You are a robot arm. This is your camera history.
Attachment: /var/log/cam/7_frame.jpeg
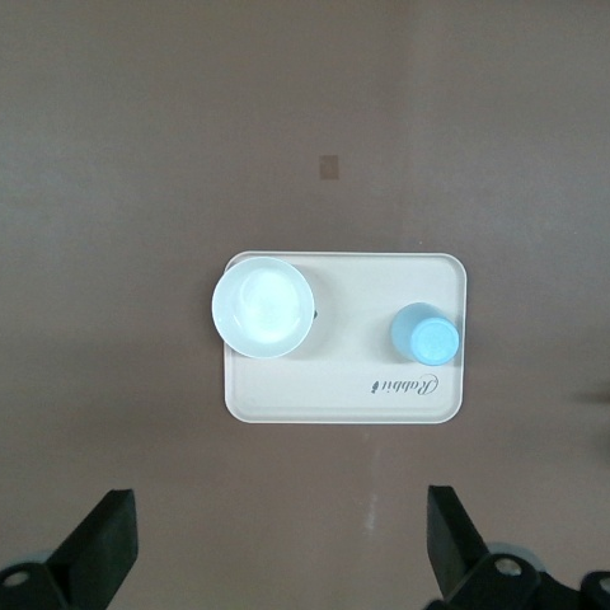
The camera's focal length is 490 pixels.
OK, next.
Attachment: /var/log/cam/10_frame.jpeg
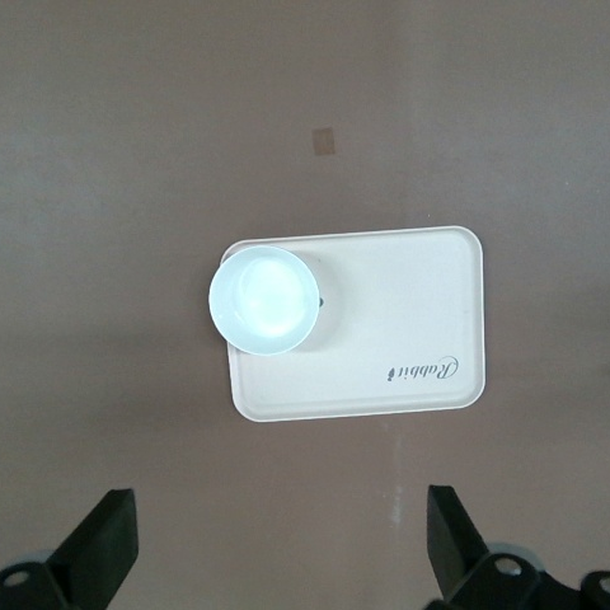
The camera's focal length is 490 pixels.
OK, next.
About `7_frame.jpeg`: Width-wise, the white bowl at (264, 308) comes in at 12.2 cm.
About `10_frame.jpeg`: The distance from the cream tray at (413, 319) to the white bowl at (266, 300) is 17.7 cm.
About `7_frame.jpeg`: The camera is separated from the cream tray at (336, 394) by 64.3 cm.
